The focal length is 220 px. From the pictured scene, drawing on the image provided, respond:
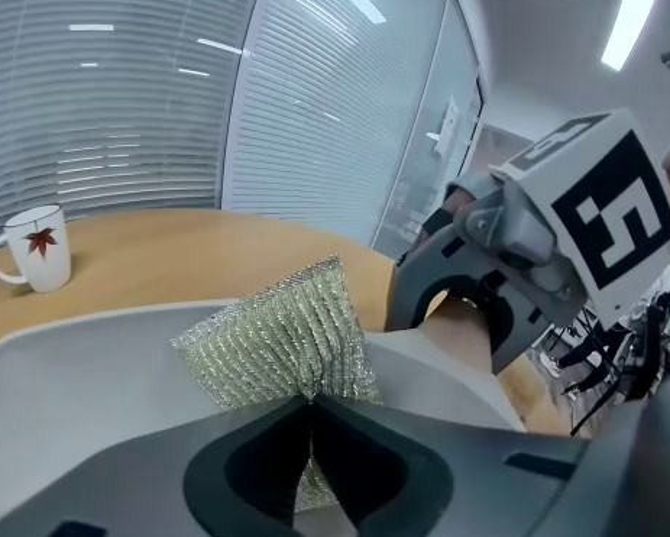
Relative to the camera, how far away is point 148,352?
77 millimetres

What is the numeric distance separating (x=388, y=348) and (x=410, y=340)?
17 millimetres

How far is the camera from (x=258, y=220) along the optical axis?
1.751 ft

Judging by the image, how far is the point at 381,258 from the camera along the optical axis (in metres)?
0.51

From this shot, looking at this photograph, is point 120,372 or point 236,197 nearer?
point 120,372

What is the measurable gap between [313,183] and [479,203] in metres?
0.88

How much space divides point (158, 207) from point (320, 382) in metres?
0.65

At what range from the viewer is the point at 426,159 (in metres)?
1.65

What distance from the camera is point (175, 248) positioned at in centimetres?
31.0

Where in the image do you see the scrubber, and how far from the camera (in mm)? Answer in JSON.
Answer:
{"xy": [274, 339], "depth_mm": 106}

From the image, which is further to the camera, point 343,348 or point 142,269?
point 142,269

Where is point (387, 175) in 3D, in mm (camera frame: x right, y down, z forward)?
(330, -578, 1323)

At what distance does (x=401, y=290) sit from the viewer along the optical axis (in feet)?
0.45

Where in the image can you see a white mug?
[32, 248]

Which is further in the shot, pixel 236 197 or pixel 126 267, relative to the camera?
pixel 236 197

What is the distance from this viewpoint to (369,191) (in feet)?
4.15

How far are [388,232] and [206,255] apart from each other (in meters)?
1.58

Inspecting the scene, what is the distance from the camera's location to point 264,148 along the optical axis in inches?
25.73

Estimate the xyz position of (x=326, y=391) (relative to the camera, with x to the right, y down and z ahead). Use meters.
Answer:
(-0.003, 0.065, 0.104)
